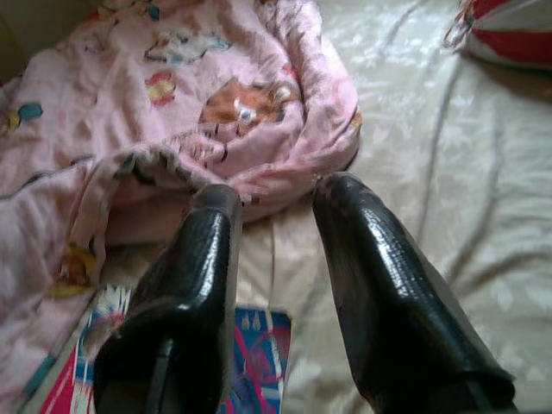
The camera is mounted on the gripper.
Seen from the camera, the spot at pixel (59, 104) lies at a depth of 0.649 m.
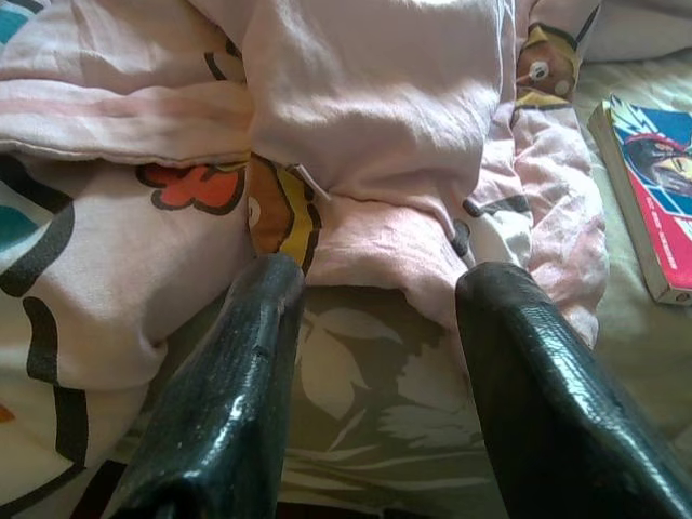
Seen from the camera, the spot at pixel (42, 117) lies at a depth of 0.176 m.
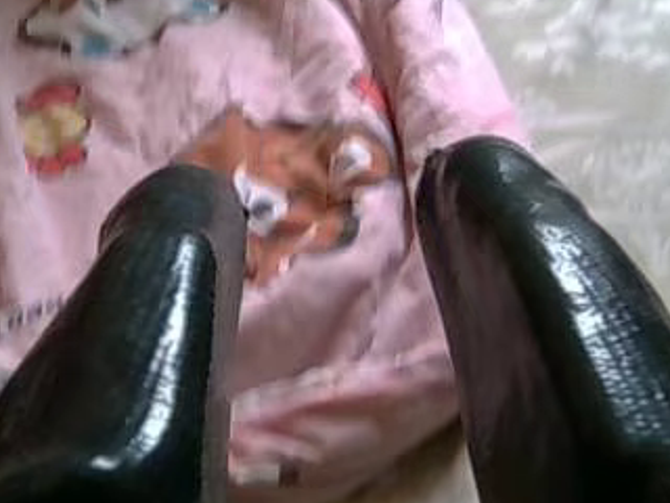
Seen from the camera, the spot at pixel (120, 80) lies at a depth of 0.734 m.
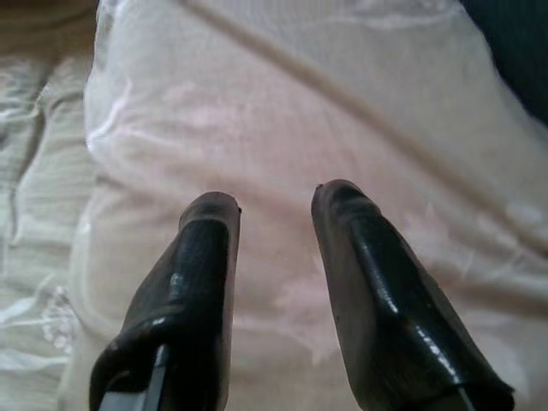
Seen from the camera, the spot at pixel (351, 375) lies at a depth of 0.073 m.
